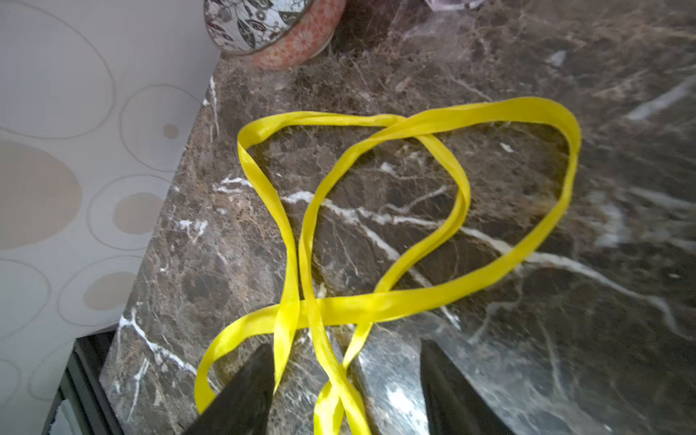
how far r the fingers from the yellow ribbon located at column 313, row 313 0.067 meters.
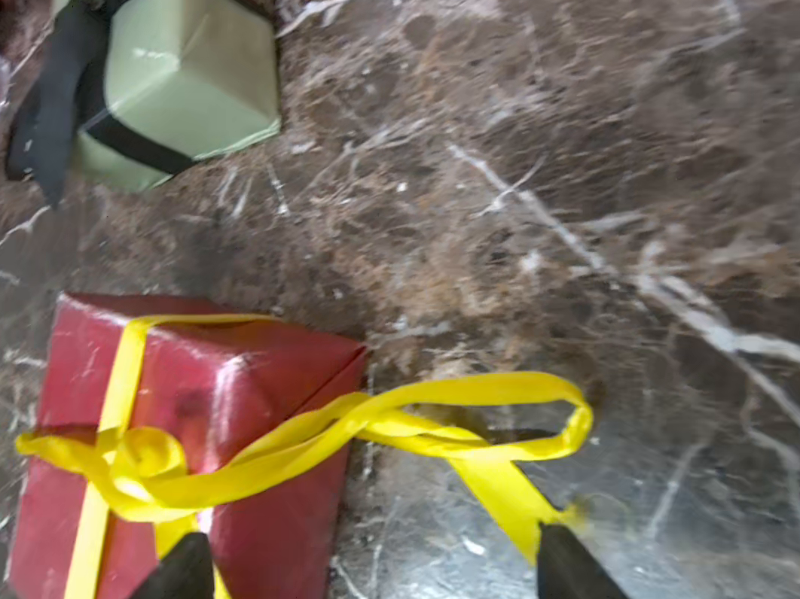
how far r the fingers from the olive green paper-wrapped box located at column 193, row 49 0.213 meters.
